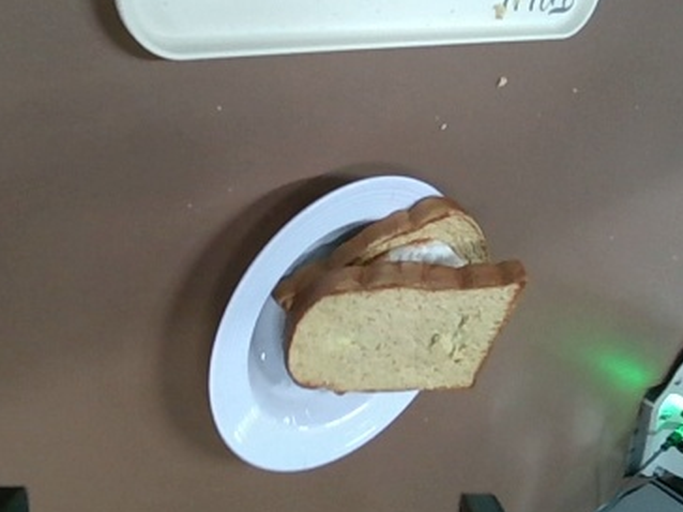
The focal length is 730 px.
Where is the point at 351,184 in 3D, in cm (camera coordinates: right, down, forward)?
(0.5, -4.2, 43.6)

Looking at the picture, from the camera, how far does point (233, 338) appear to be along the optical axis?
1.400 feet

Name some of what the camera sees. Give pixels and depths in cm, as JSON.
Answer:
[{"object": "plate", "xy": [248, 402], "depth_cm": 46.4}, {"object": "slice", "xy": [408, 334], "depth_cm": 46.7}]

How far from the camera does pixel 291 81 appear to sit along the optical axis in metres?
0.420

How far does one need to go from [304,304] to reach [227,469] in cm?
15.7

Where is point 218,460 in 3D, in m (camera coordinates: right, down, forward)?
(-0.086, 0.143, 0.504)

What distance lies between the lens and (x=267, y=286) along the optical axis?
0.428m

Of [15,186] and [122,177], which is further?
[122,177]

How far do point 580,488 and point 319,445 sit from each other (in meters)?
0.569

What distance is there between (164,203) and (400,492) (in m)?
0.405

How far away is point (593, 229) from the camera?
0.715 m

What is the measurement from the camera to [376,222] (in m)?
0.472

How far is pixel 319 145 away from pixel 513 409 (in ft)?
1.384

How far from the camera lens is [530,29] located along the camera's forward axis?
531mm

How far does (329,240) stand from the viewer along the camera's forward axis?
18.43 inches

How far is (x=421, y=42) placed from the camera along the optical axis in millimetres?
468

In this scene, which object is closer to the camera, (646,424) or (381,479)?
(381,479)

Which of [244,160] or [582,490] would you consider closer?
[244,160]
